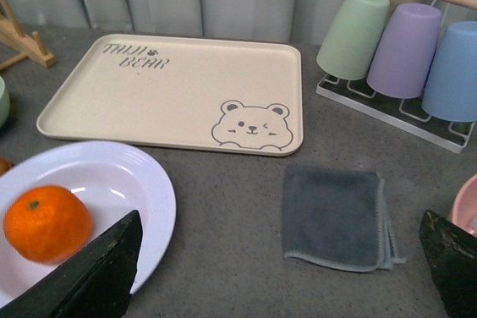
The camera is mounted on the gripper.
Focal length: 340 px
width of the grey cloth: 4.8in
the grey cloth at (336, 217) ↔ the cup rack at (402, 113) distance: 8.8in
the plate at (172, 92) observed depth: 21.5in
Distance (the plate at (172, 92), the orange at (46, 224)): 11.5in
further back: the cup rack at (402, 113) or the orange: The cup rack
